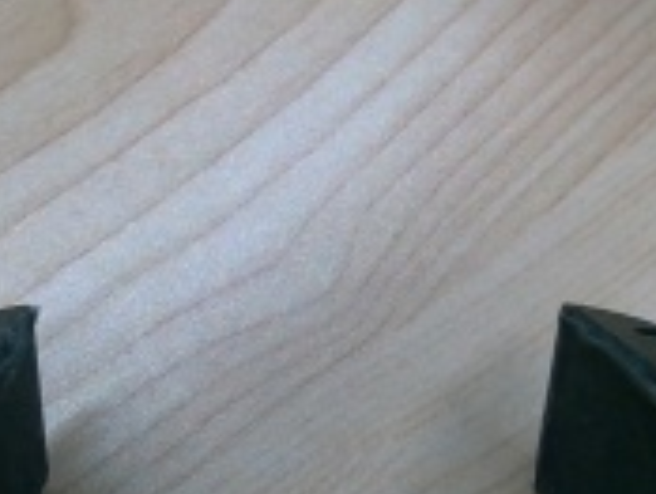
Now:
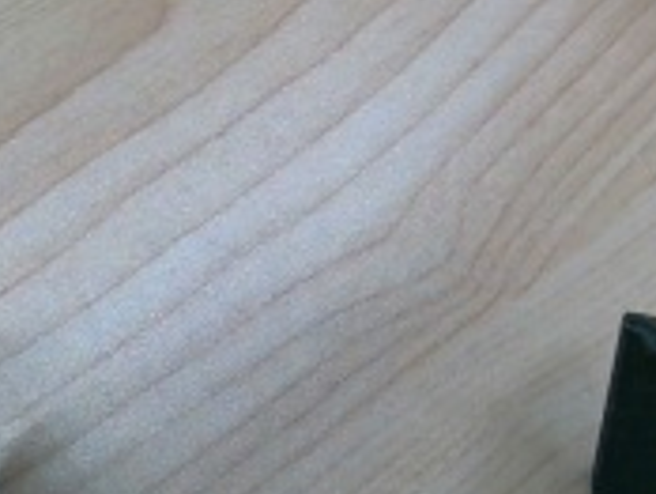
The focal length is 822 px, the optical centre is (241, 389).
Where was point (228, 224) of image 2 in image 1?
[116, 249]
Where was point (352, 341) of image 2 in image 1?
[231, 371]
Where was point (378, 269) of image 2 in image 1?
[263, 297]
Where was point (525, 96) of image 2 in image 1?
[427, 118]
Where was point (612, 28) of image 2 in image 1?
[522, 47]
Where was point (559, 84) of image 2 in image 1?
[463, 107]
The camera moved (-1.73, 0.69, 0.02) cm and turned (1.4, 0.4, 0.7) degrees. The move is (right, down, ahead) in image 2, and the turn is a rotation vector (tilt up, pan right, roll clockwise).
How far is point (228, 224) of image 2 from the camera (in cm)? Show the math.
Match in image 1: (116, 249)
Lens distortion: small
With the camera's turn undone = (116, 249) rotated by (-1.4, -0.4, -0.7) degrees = (109, 271)
Parallax in x = 109 - 228 = -119 px
Pixels from centre = 109 - 241 = -132 px
Depth = (focal length * move right - pixels from centre * move ahead) / parallax = (822 * (-1.73) - (-132) * 0.02) / (-119) = (-1422.06 - (-2.64)) / (-119) = -1419.42 / (-119) = 11.9 cm
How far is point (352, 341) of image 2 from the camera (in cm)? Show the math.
Match in image 1: (231, 371)
Lens distortion: small
With the camera's turn undone = (231, 371) rotated by (-1.4, -0.4, -0.7) degrees = (225, 391)
Parallax in x = 225 - 352 = -127 px
Pixels from centre = 225 - 241 = -16 px
Depth = (focal length * move right - pixels from centre * move ahead) / parallax = (822 * (-1.73) - (-16) * 0.02) / (-127) = (-1422.06 - (-0.32)) / (-127) = -1421.74 / (-127) = 11.2 cm
